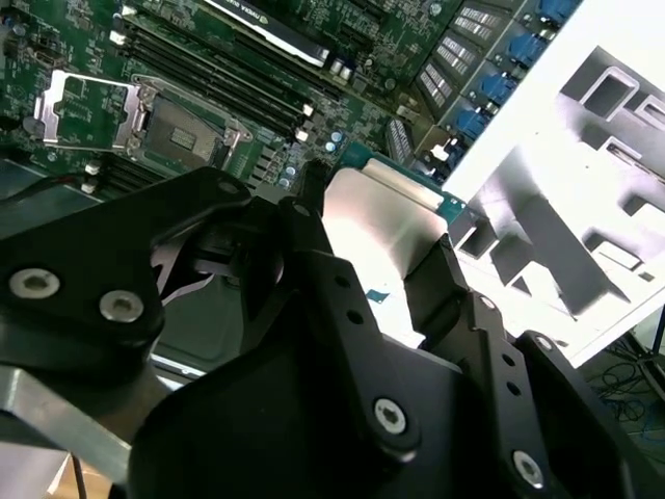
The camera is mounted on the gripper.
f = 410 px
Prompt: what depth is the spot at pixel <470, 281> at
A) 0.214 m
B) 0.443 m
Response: B

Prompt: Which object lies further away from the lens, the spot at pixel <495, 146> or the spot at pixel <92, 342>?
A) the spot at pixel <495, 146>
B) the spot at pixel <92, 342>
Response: A

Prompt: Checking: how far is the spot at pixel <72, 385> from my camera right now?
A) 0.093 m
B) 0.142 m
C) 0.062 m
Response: C

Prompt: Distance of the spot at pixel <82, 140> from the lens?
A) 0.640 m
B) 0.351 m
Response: B

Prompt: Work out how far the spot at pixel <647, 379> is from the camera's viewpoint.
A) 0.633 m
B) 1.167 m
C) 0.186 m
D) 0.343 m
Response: B

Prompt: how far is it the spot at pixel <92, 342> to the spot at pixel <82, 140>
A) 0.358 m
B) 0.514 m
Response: A

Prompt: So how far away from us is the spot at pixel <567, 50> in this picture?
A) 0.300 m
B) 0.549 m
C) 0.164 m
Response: C

